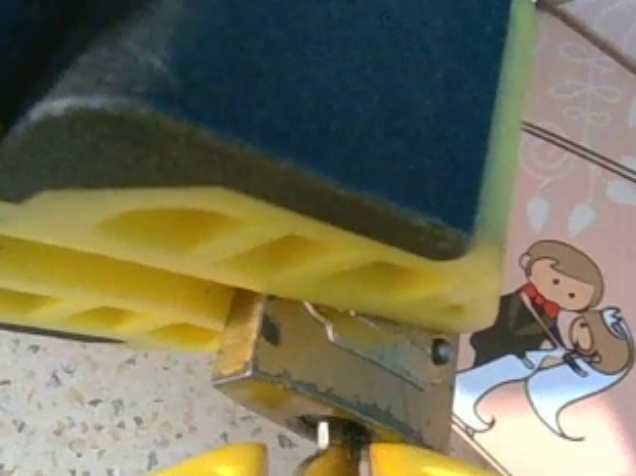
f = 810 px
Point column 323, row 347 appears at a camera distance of 0.086 metres.
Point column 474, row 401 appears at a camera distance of 0.226 metres.
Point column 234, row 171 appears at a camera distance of 0.051 metres.
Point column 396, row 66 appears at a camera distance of 0.062 metres.
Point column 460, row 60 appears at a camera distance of 0.069 metres.
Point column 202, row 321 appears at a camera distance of 0.086 metres.
